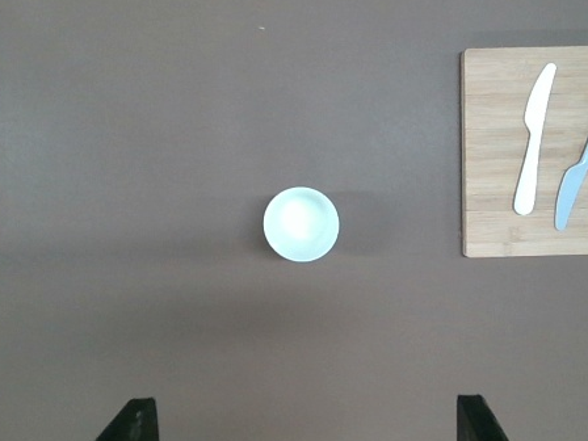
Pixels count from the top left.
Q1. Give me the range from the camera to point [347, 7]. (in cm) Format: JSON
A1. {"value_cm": 57.4}

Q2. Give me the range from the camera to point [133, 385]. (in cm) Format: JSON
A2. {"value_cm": 63.0}

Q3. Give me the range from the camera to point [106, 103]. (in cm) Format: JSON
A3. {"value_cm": 60.2}

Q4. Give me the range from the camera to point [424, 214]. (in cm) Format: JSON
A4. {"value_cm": 58.8}

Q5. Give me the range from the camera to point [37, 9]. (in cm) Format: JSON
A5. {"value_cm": 59.8}

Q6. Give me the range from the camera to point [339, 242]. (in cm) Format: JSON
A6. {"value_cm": 59.8}

